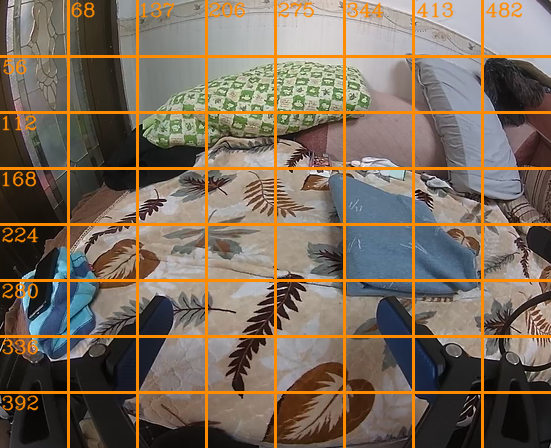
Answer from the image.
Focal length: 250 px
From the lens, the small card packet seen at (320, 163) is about 69.2 centimetres away.
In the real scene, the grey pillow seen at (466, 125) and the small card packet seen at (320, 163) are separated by 53.0 centimetres, point to point.
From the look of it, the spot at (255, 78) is 67.3 centimetres from the camera.
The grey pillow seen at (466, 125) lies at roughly 57.4 centimetres from the camera.
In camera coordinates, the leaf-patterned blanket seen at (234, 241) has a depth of 45.6 centimetres.
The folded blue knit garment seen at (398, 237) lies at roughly 39.2 centimetres from the camera.
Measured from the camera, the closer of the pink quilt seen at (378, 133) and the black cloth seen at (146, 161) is the black cloth.
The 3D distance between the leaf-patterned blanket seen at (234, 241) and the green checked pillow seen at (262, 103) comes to 40.9 centimetres.
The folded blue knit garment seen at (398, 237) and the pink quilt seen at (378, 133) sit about 45.7 centimetres from each other.
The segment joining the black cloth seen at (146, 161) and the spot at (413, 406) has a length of 78.2 centimetres.
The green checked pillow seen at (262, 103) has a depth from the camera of 62.7 centimetres.
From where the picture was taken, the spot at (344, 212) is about 45.9 centimetres away.
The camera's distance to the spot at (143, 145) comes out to 59.9 centimetres.
